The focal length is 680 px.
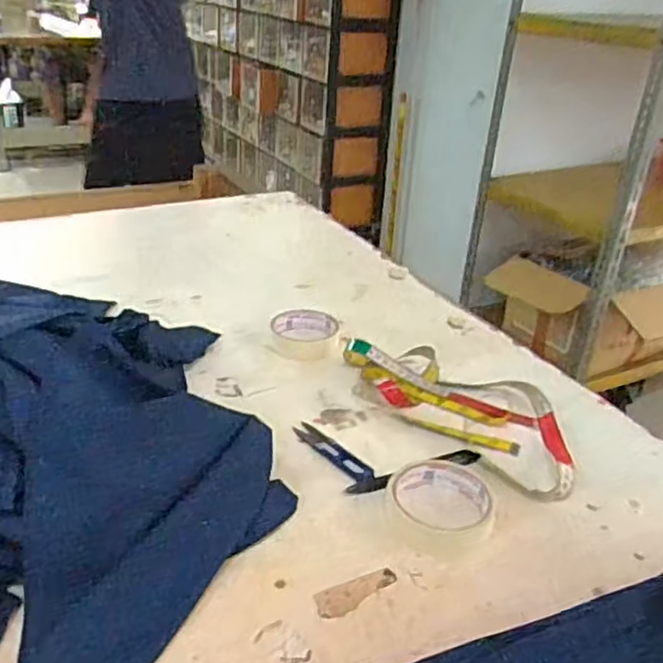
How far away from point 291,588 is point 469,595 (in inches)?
5.21

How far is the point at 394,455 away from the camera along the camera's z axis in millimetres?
634

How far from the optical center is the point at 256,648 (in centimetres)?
45.6

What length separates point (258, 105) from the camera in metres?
2.669

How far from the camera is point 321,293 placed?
0.945m

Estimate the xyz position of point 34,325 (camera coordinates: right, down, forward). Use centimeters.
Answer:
(-24.1, -0.4, 54.9)

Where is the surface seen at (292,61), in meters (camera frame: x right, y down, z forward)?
(-0.145, -1.011, 2.539)

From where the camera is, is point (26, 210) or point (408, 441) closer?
point (408, 441)

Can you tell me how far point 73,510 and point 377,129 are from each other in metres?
2.216

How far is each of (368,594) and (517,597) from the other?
110 mm

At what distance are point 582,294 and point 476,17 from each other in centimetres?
86.4

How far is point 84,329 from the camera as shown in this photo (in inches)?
22.22

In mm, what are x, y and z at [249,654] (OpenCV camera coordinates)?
(-55, 215, 450)

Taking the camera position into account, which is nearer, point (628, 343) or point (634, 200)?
point (634, 200)

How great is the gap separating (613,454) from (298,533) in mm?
348

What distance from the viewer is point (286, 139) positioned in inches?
103.39

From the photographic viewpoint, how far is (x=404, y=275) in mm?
1005

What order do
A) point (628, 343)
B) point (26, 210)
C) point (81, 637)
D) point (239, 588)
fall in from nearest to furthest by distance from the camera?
point (81, 637) < point (239, 588) < point (26, 210) < point (628, 343)

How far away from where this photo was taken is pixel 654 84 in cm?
153.6

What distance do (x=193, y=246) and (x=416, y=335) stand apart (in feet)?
1.461

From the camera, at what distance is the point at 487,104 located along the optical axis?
6.397ft

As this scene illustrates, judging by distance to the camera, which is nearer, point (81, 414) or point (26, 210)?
point (81, 414)

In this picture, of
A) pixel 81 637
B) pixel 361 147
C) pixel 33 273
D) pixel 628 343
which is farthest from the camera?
pixel 361 147
